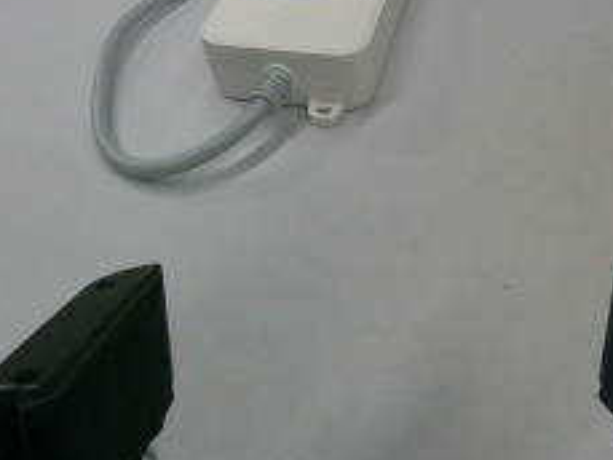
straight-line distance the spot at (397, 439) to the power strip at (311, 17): 165 millimeters
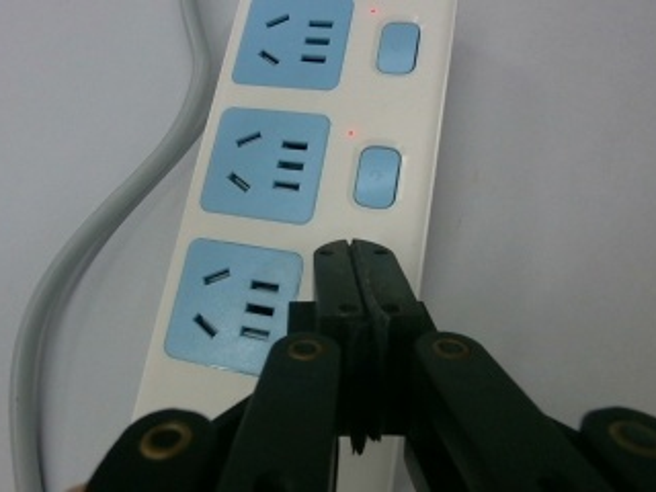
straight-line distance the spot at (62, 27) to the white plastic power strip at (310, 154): 150 millimeters
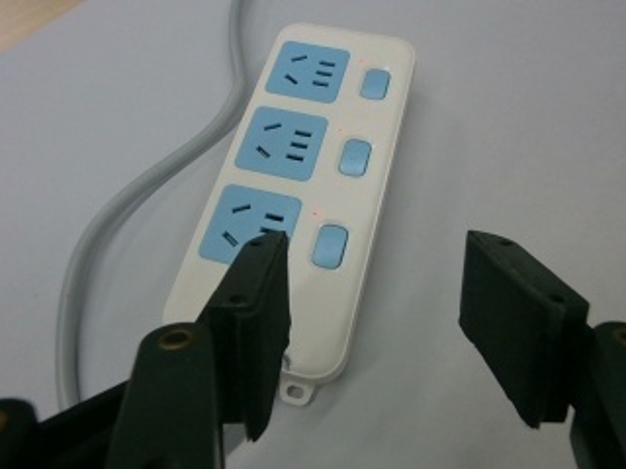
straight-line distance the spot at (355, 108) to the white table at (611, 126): 142 millimeters
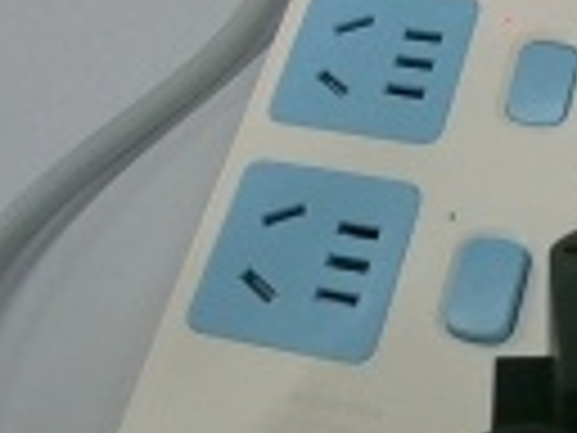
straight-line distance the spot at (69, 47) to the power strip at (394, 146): 108 millimeters
